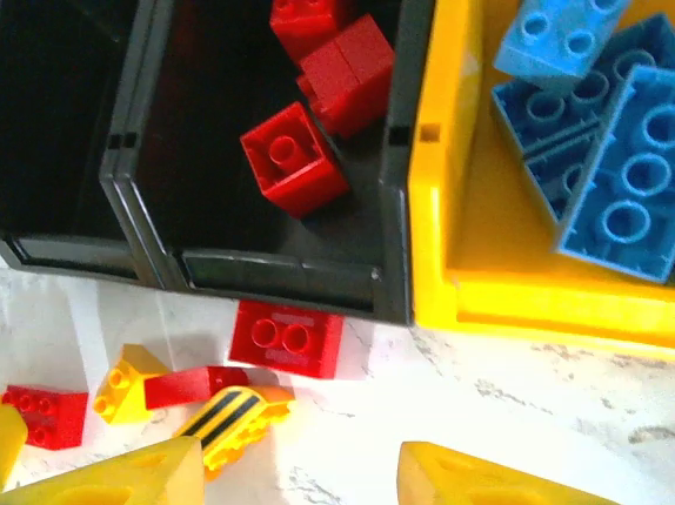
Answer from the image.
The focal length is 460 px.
Q: Relative to the yellow bin @ (490, 276), is the camera's pointing error a leftward one? Answer in JSON.
A: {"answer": "yes"}
Q: If I poke the red lego @ (52, 411) on its right side, will it slide toward the centre of the photo? Answer in JSON.
A: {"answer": "no"}
Q: Is it false that the red lego @ (52, 411) sits left of the photo's centre? Answer in JSON.
A: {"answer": "no"}
